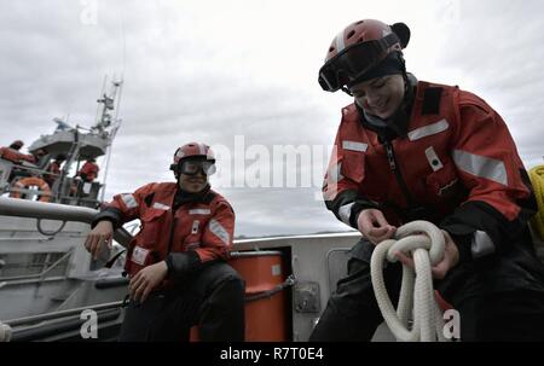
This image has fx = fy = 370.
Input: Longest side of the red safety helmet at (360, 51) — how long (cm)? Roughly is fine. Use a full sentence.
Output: In the real world, the longest dimension of the red safety helmet at (360, 51) is about 38 centimetres.
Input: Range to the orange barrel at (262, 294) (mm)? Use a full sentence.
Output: From where the picture was taken, the orange barrel at (262, 294) is about 2207 millimetres away.
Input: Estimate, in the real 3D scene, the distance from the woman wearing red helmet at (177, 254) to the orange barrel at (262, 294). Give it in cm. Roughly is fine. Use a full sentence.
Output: Between the woman wearing red helmet at (177, 254) and the orange barrel at (262, 294), the distance is 61 centimetres.
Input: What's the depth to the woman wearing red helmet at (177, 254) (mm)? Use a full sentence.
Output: Relative to the camera, the woman wearing red helmet at (177, 254) sits at a depth of 1887 millimetres.
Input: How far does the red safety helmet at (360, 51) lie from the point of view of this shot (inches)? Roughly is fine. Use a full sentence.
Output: In camera coordinates, the red safety helmet at (360, 51) has a depth of 55 inches.
